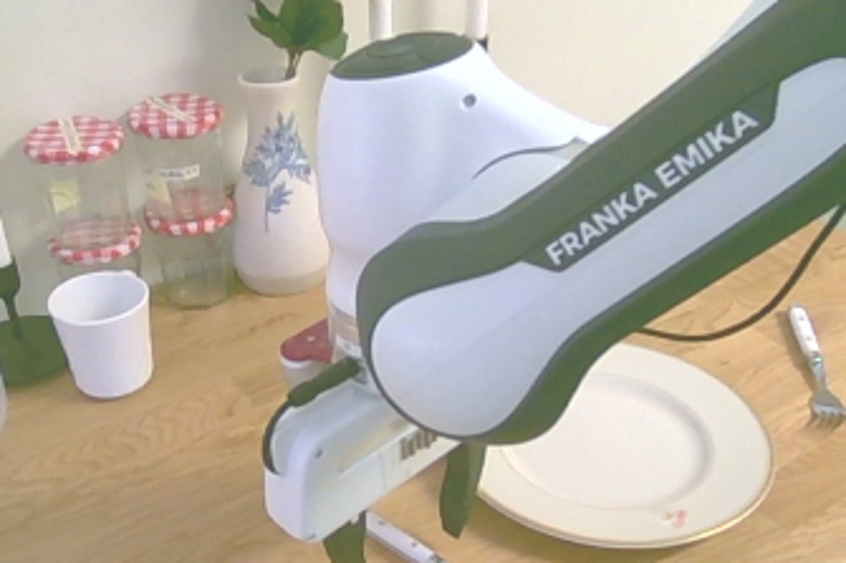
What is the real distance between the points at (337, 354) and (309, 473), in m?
0.07
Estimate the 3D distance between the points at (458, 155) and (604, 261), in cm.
13.7
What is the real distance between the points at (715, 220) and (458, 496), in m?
0.37
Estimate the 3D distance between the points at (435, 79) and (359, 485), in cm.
23.2
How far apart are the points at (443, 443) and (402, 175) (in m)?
0.20
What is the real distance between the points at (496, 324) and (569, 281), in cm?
3.2
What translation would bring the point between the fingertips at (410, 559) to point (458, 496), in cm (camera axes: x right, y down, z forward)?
3.2, -4.3, -0.6
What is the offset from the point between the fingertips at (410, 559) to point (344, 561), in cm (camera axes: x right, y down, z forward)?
-4.4, -0.6, -4.8
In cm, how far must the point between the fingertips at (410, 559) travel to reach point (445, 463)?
7.1
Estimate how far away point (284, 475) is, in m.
0.54
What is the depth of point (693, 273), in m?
0.33
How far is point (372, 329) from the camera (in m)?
0.40
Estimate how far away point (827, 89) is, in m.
0.29
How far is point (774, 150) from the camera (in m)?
0.30
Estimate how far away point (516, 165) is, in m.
0.44
